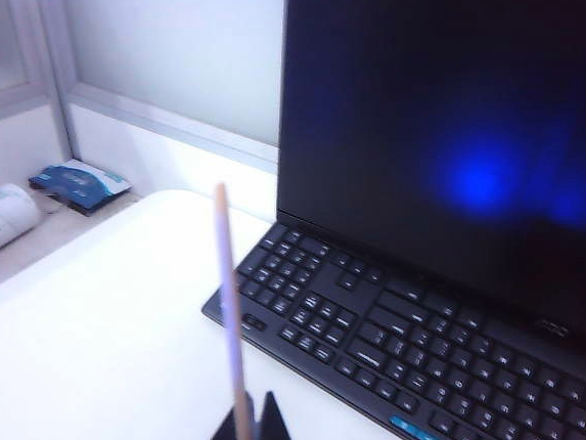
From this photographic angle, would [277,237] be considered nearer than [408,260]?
No

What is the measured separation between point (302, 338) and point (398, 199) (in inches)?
6.30

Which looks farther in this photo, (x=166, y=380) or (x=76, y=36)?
(x=76, y=36)

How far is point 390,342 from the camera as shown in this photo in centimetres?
43.1

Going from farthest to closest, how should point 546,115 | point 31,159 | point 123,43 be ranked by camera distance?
1. point 31,159
2. point 123,43
3. point 546,115

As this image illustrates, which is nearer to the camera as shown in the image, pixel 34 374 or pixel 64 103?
pixel 34 374

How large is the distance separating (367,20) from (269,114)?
0.247 meters

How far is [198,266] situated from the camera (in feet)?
1.821

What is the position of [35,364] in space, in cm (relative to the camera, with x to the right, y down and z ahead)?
(-23.5, 13.2, 43.3)

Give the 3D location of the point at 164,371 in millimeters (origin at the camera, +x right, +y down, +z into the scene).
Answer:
(-118, 140, 434)

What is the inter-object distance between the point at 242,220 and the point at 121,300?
19.4 centimetres

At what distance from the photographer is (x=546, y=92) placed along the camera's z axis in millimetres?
306

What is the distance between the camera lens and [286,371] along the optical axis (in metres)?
0.441

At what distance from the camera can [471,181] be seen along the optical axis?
1.197ft

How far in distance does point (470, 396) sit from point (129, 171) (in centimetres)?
59.7

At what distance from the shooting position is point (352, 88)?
1.262 ft

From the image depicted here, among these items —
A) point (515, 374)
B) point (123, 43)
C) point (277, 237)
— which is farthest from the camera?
point (123, 43)

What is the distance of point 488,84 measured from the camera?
32.4 cm

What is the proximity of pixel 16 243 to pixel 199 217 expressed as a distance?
261 mm

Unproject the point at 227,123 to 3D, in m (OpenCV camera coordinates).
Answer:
(-0.088, -0.130, 0.627)

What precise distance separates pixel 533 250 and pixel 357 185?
0.155m

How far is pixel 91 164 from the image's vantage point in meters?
0.801

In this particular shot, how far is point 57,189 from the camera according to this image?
2.388 feet
